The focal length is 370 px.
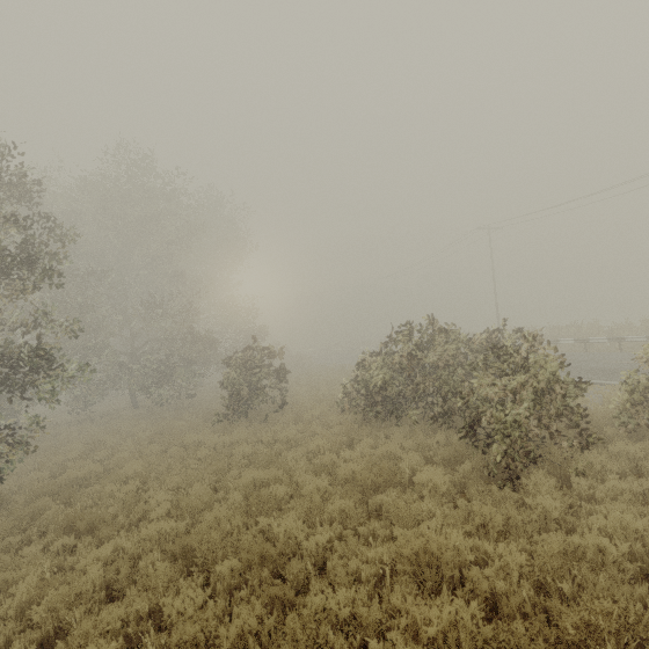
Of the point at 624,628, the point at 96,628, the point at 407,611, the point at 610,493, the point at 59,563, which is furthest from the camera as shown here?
the point at 59,563

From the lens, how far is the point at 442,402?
1061cm

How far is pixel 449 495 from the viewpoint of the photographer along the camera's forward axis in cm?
728

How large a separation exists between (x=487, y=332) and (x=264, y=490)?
28.8ft

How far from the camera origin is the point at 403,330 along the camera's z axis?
12.1 m

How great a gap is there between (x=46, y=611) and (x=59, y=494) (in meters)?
5.84

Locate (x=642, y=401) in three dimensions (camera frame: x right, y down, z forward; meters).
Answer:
(7.46, 1.81, 8.38)

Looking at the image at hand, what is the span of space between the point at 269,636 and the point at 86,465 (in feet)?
37.3

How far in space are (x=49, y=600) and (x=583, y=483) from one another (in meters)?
8.69

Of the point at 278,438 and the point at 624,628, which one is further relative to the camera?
the point at 278,438

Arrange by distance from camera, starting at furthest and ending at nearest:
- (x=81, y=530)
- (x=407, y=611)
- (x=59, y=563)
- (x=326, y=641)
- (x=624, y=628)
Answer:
(x=81, y=530) > (x=59, y=563) > (x=407, y=611) > (x=326, y=641) > (x=624, y=628)

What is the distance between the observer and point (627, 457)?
290 inches

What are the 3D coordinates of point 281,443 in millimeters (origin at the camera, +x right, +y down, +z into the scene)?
(-1424, 3978, 12696)

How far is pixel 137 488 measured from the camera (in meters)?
10.3

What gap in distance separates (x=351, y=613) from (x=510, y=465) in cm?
437

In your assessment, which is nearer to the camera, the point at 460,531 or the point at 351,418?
the point at 460,531

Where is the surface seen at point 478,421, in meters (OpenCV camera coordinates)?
(3.30, 2.07, 7.86)

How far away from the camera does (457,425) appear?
11457 millimetres

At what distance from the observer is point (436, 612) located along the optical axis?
151 inches

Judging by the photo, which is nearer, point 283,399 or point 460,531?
point 460,531

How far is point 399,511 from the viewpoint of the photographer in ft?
21.2

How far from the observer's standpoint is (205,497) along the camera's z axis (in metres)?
8.71

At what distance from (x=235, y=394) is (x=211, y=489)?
250 inches
